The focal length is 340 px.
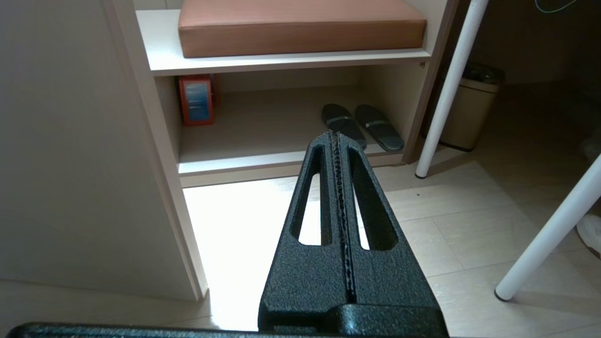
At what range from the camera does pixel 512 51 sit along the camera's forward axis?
1712mm

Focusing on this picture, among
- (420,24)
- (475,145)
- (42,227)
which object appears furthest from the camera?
(475,145)

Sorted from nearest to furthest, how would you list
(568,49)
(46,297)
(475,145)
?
(46,297) < (475,145) < (568,49)

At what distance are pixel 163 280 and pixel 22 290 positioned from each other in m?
0.398

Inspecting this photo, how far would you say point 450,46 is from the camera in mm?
1227

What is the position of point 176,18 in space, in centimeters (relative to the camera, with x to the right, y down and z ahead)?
(-41.2, -50.3, 112.0)

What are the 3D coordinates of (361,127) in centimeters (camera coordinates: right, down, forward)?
(23.7, -16.1, 131.8)

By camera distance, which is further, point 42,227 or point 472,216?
point 472,216

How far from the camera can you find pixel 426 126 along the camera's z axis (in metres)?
1.351

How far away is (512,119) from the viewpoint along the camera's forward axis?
60.13 inches

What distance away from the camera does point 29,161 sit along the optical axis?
1.852 feet

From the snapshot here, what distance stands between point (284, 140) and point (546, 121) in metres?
1.203

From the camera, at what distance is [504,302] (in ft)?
2.897

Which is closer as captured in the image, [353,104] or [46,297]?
[46,297]

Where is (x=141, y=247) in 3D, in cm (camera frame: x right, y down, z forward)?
(-32.5, 16.1, 69.8)

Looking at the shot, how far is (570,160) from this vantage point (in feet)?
4.323

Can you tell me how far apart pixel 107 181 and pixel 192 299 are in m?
0.395

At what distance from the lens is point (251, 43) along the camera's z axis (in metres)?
0.920

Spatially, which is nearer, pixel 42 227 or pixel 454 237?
pixel 42 227

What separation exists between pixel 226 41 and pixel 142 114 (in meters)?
0.489

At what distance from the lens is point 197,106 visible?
125.7 centimetres

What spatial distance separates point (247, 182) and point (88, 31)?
0.792 meters

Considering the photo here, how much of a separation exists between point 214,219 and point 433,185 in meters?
0.754
